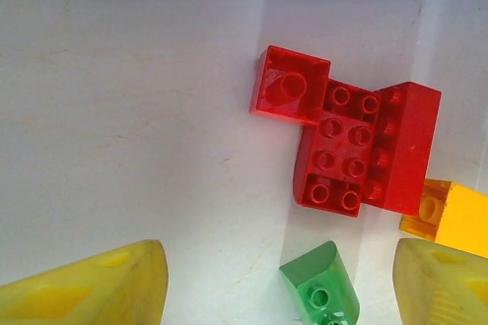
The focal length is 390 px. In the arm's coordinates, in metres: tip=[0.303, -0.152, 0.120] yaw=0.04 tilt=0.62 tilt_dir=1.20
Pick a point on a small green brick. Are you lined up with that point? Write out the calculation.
Small green brick: at (320, 303)
Spot straight below the gripper: (222, 209)
Error right in the image: about 0.039 m
Error up in the image: about -0.040 m
Image right, in the arm's axes = (cos(yaw), sin(yaw)) = (cos(0.04), sin(0.04)) = (0.999, 0.040)
Image up, in the arm's axes = (-sin(yaw), cos(yaw)) = (-0.040, 0.999)
Move = error right * image right + error up * image up = 0.039 * (0.999, 0.040) + (-0.040) * (-0.040, 0.999) = (0.041, -0.038) m
New position = tip + move = (0.303, -0.152) + (0.041, -0.038) = (0.344, -0.190) m
Length of the move = sqrt(0.041^2 + (-0.038)^2) = 0.056 m
Lined up (within 0.02 m)? 0.056 >= 0.02, so no
